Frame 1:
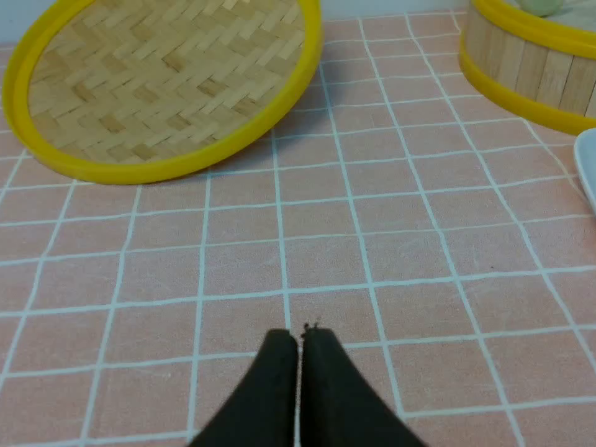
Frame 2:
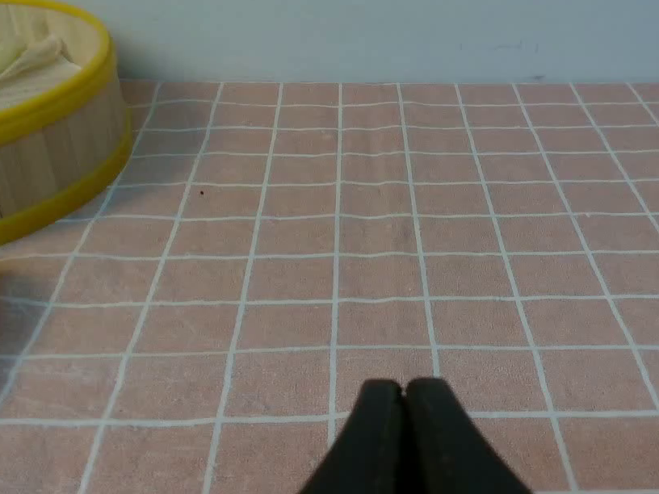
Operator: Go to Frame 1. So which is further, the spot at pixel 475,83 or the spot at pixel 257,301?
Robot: The more distant is the spot at pixel 475,83.
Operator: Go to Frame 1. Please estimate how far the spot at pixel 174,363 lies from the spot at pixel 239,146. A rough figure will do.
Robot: That's roughly 16 cm.
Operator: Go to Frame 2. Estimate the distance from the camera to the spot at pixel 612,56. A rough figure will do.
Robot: I'd say 59 cm.
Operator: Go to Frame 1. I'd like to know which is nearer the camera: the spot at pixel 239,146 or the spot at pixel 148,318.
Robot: The spot at pixel 148,318, by the look of it.
